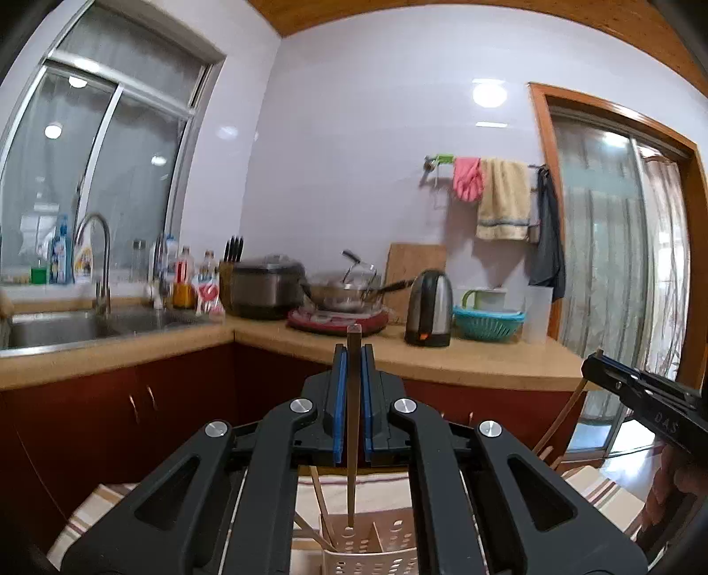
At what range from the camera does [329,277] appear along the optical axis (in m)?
0.926

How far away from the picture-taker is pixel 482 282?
1.093 meters

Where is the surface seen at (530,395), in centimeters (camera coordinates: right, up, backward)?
(43.1, -27.0, -52.9)

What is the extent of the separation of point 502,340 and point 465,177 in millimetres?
660

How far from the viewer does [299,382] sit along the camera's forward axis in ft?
2.491

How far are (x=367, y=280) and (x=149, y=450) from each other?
877 millimetres

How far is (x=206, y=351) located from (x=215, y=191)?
39.99 inches

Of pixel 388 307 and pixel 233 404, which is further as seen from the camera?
pixel 388 307

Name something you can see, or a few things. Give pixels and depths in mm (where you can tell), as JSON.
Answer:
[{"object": "black-and-steel kettle", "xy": [429, 309], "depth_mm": 767}, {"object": "dark chopstick", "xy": [352, 441]}, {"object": "tan counter", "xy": [442, 354], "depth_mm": 709}, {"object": "teal basket", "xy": [490, 324], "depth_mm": 829}, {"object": "sink", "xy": [57, 326]}]

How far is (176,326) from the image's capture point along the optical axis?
0.737 meters

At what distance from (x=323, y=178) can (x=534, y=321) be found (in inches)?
47.21

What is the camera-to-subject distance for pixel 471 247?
1109 mm

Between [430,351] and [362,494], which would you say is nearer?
[362,494]

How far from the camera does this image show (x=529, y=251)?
1.010 metres

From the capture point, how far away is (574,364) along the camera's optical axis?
567 millimetres

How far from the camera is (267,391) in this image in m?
0.809

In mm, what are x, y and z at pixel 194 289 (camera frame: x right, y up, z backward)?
(-669, -14, -1003)

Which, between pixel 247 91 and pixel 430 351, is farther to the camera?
pixel 247 91
